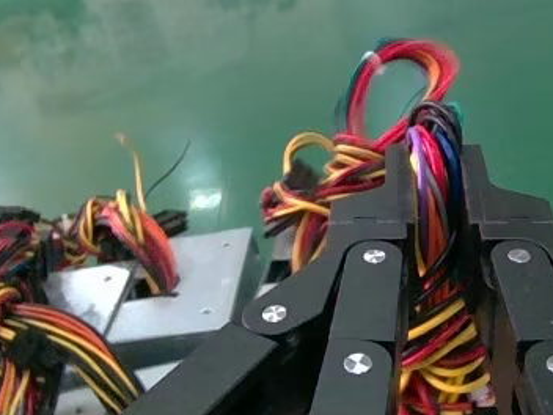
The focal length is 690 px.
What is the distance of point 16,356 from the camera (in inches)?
12.48

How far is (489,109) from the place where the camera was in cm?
222.6

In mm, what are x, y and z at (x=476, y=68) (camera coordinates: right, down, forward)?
(746, -518, 2453)

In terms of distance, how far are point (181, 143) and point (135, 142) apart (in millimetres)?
189

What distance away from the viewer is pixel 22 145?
281.7 cm

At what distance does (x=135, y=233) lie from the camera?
0.378m

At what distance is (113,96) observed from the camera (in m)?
2.978

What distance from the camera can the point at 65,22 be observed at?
3862 millimetres

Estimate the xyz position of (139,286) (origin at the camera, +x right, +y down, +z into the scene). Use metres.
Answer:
(-0.070, 0.041, 0.380)

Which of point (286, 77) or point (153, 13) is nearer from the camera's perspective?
point (286, 77)

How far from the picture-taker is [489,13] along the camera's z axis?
279.2 cm

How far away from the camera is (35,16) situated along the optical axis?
13.317 feet

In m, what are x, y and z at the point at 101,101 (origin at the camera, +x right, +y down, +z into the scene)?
(-0.710, -0.445, 2.967)

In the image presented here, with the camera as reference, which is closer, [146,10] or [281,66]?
[281,66]

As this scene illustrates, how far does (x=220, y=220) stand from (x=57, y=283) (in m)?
1.730

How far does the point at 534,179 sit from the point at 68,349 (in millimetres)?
1783

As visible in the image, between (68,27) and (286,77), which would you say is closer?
(286,77)

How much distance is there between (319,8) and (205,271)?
304.9 centimetres

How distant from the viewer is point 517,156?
6.535ft

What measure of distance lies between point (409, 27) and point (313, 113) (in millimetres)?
730

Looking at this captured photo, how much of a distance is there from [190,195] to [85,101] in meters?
0.994
